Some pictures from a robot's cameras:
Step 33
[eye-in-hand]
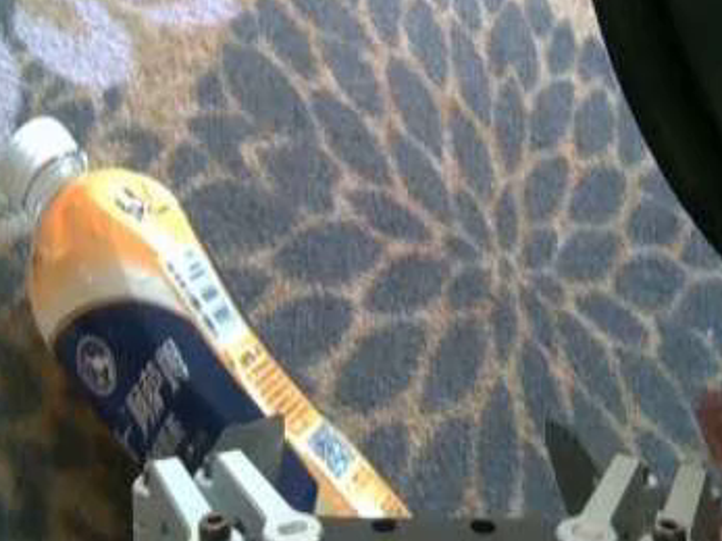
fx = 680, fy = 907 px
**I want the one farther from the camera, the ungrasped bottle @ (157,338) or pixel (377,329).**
pixel (377,329)

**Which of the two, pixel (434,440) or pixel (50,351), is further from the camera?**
pixel (434,440)

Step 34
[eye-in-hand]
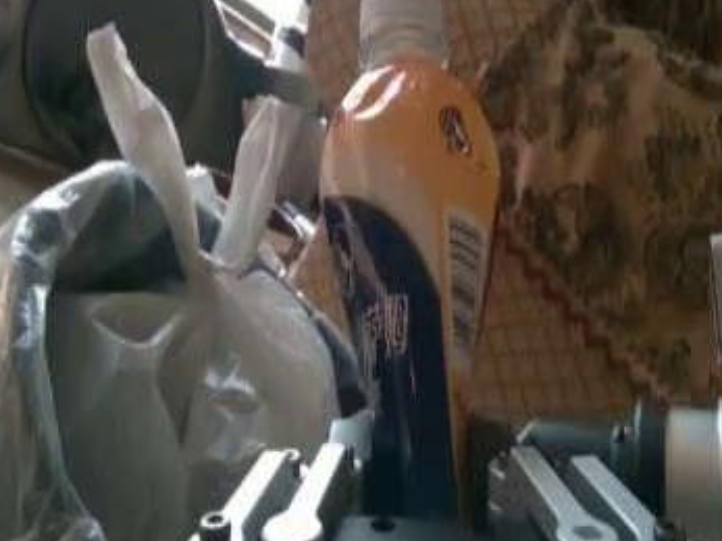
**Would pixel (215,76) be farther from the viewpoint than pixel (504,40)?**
yes

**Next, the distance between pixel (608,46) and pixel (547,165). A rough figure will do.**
111 mm

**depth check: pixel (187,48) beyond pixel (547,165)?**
yes

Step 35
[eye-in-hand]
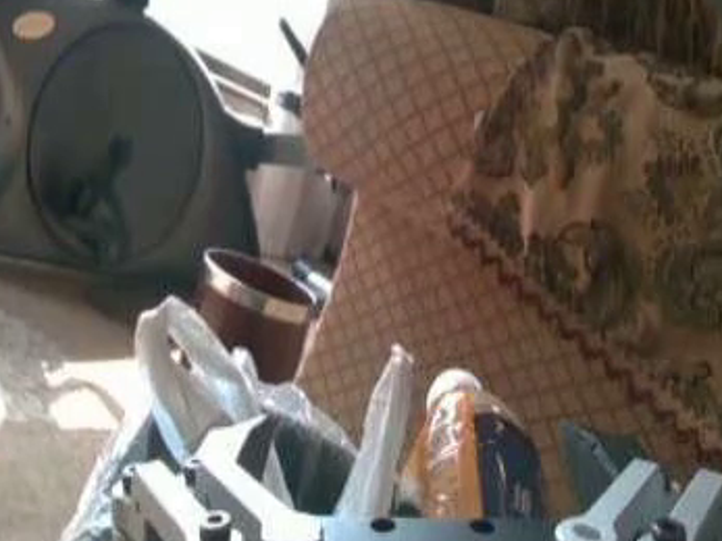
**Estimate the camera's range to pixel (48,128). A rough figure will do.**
1600 mm

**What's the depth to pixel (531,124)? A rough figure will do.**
682 mm

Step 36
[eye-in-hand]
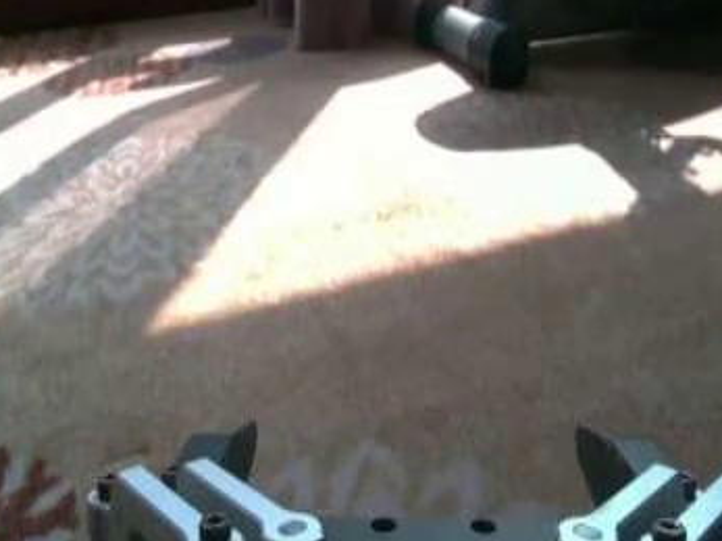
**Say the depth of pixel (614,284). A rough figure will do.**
685 mm

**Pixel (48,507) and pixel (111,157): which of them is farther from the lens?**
pixel (111,157)

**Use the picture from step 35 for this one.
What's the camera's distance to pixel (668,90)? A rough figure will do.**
628 mm

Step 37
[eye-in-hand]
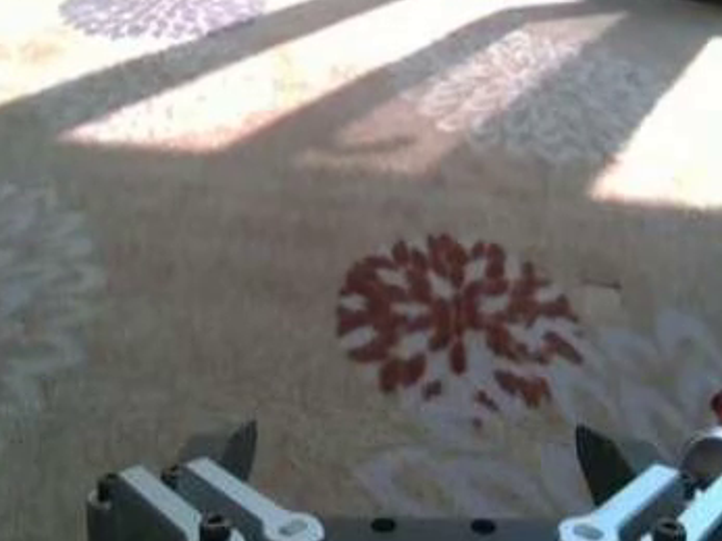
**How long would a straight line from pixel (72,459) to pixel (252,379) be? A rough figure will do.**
127 mm

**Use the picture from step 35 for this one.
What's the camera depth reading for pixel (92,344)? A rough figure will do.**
1440 mm

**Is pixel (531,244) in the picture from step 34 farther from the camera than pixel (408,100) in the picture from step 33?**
yes

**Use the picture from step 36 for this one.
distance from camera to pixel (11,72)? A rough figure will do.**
1510 mm

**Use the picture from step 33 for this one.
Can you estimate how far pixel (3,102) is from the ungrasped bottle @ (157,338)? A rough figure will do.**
140 mm

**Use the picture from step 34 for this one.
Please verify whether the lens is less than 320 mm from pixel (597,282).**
no

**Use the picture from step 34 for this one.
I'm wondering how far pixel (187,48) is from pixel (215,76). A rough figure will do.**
98 mm

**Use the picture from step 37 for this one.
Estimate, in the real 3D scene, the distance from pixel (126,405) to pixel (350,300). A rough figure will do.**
193 mm

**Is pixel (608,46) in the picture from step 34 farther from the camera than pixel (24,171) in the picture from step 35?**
no

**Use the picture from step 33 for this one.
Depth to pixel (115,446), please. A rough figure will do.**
274 mm

